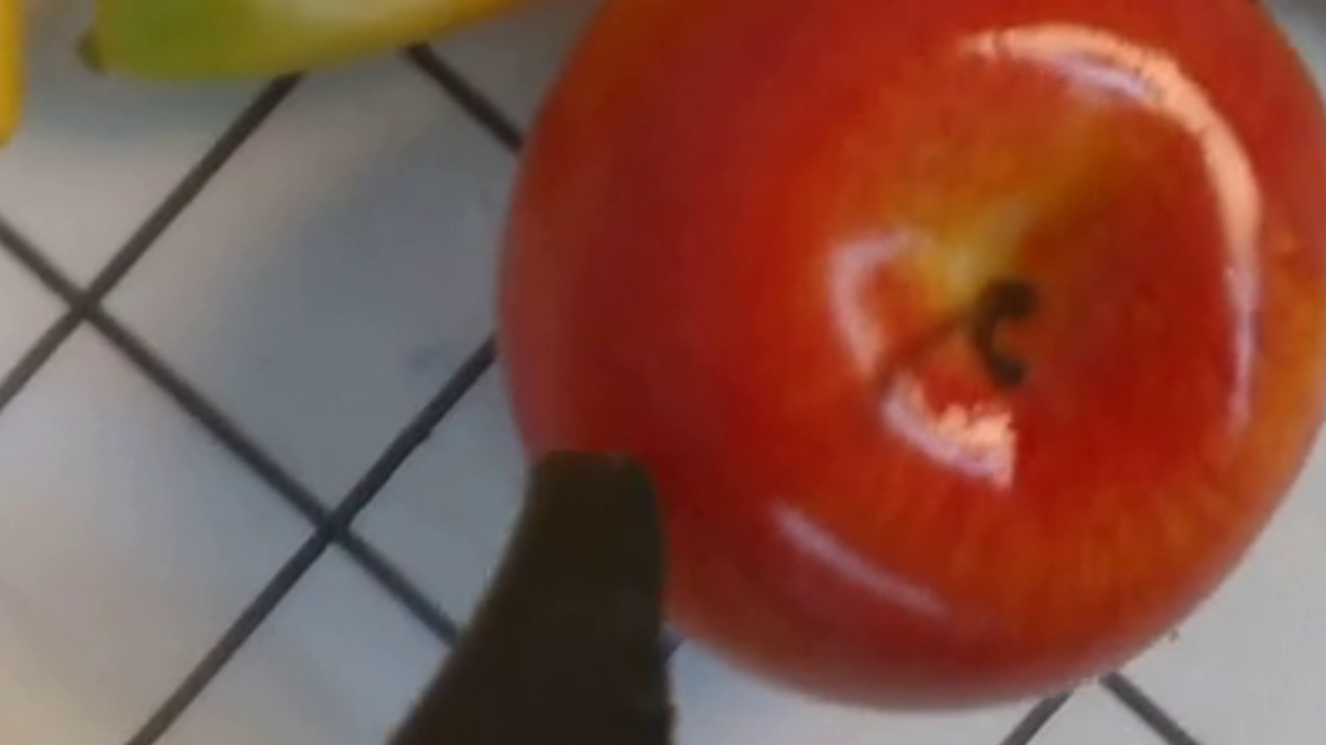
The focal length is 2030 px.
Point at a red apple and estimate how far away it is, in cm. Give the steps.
Position in the image: (931, 223)
Edge pixels: (583, 46), (1273, 506)
Size in pixels = sqrt((1273 - 583)**2 + (506 - 46)**2) = 829 px
Actual size ~ 6.6 cm
Depth = focal length * actual size / size in pixels = 2030 * 6.6 / 829 = 16.2 cm
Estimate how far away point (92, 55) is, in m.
0.224
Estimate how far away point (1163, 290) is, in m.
0.156
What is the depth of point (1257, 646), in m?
0.243
